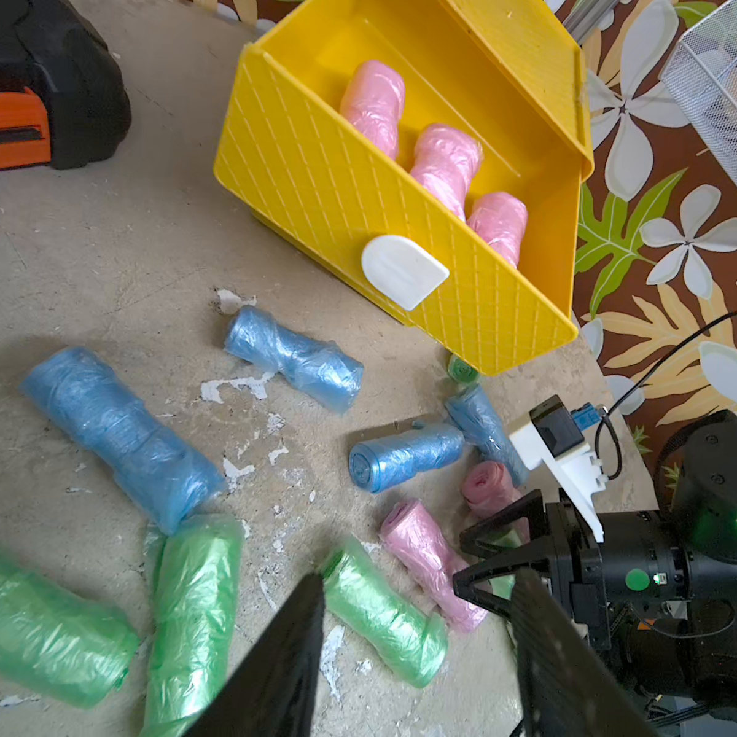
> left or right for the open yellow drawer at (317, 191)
left
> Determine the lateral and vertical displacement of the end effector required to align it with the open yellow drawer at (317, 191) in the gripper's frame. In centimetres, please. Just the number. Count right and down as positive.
(-4.7, -6.8)
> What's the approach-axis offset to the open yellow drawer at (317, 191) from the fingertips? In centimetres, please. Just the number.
13.4
